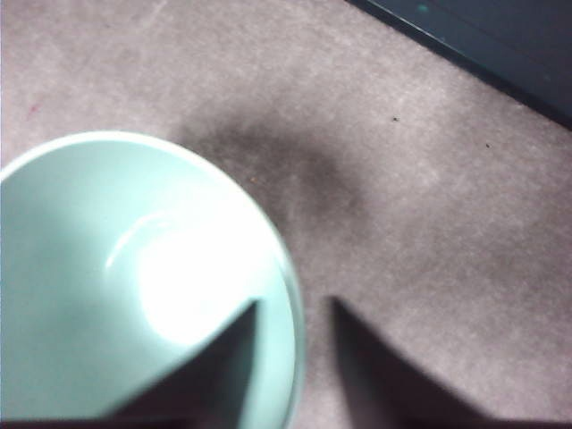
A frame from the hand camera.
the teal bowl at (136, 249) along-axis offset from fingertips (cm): 4.7
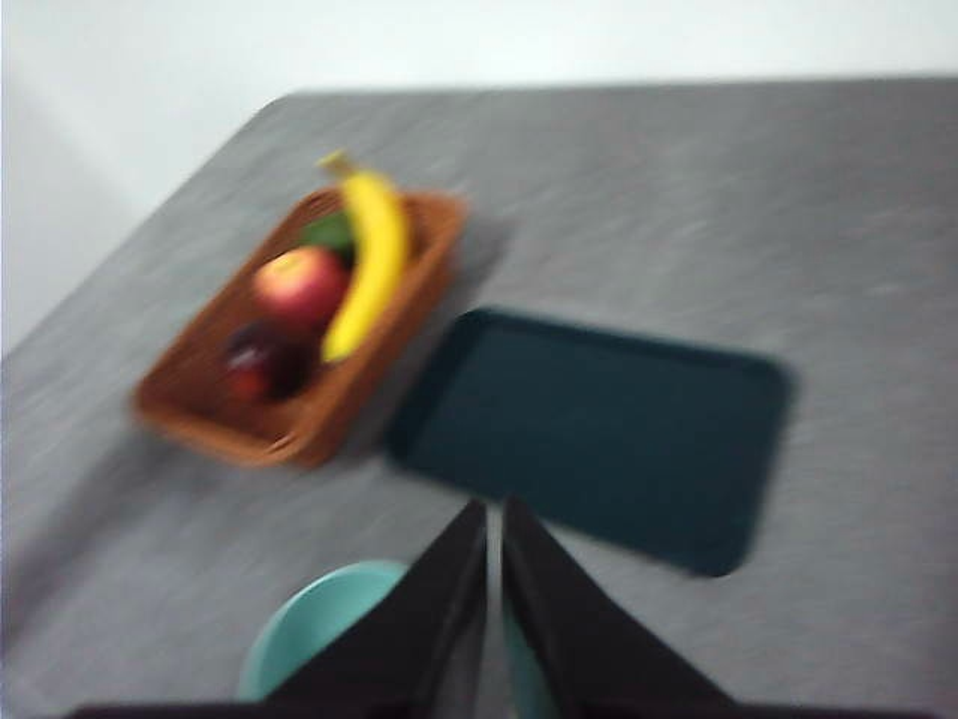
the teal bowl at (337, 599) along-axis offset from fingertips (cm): 21.8
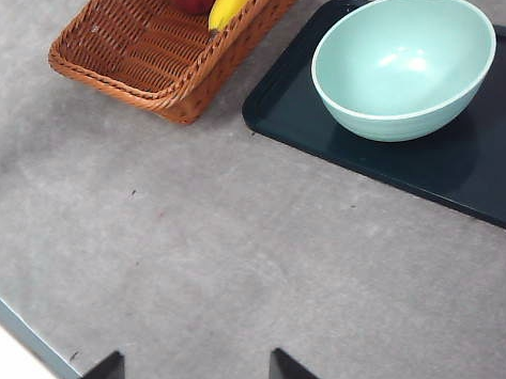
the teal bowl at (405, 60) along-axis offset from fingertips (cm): 31.8
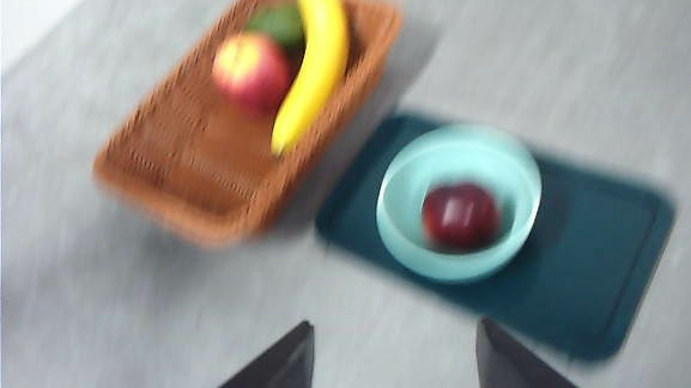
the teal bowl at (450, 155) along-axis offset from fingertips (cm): 32.2
